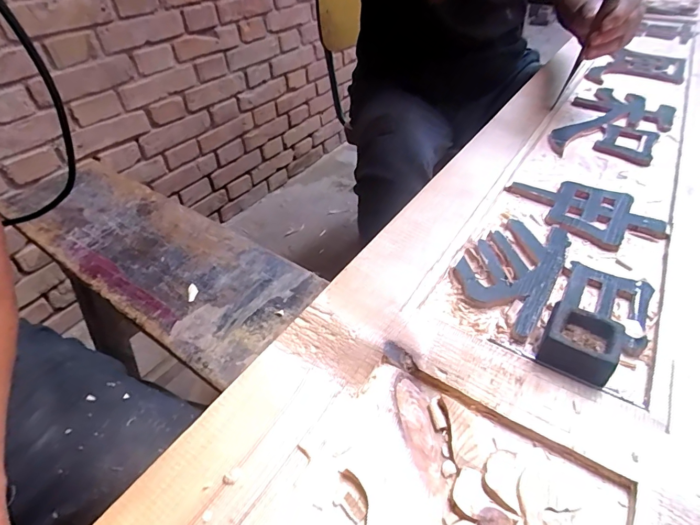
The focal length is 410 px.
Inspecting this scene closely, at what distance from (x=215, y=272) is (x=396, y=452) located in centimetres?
27.2

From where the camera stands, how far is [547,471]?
24.8 centimetres

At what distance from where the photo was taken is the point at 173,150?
1193 millimetres

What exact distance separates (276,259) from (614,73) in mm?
777

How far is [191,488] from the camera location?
9.33 inches

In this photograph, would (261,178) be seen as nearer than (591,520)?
No

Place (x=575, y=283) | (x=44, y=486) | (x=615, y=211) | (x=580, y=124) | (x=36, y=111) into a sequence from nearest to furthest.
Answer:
(x=44, y=486) < (x=575, y=283) < (x=615, y=211) < (x=580, y=124) < (x=36, y=111)

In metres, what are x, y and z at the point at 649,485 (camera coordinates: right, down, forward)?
(0.174, 0.129, 0.239)

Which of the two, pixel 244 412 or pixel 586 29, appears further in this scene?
pixel 586 29

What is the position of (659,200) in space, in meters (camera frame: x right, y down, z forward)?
(0.353, -0.070, 0.471)

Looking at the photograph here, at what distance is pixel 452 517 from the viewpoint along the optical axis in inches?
9.12

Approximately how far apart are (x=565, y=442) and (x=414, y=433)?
94mm

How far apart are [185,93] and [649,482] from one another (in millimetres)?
1304

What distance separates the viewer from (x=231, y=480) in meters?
0.24

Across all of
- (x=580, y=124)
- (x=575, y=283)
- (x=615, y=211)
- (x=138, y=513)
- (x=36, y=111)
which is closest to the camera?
(x=138, y=513)

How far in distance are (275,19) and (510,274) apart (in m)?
1.38

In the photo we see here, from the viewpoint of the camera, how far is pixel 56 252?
1.559 feet

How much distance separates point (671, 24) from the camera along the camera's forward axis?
3.515ft

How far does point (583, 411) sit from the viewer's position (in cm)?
27.4

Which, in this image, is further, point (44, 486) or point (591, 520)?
point (44, 486)

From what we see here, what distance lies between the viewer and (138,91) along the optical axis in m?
1.07

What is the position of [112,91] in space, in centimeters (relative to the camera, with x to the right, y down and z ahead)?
(-58.5, -42.0, 101.7)

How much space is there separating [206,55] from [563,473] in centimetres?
133.8
